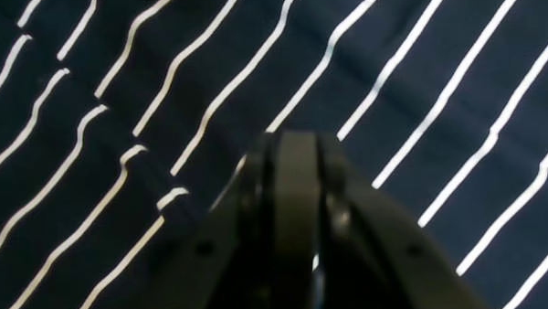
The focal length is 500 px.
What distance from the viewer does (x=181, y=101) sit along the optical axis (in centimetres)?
23.8

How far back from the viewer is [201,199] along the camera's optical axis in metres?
0.229

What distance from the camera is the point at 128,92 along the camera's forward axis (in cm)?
24.4

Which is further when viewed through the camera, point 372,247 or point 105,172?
point 105,172

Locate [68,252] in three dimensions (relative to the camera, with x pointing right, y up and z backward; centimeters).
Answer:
(-9.6, -4.6, -23.6)

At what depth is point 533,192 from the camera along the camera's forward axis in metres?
0.209

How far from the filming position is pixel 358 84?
0.743 feet

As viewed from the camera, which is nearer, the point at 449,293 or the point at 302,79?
the point at 449,293

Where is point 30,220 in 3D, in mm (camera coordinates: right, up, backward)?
(-115, -32, -242)

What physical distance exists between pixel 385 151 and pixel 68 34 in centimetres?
16.0

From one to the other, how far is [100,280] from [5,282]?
0.048 metres

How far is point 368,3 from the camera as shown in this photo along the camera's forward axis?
231 mm

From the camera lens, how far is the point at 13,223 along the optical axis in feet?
0.799

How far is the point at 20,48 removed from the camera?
10.04 inches

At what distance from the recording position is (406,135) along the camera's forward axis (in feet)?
0.721

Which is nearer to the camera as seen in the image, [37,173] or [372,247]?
[372,247]

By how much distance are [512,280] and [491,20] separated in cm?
11.3

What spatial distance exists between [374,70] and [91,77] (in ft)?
0.433

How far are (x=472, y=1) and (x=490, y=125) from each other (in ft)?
0.182

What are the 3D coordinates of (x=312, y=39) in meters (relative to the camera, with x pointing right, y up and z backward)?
(0.018, 0.051, -0.233)

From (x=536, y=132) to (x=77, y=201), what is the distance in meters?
0.209
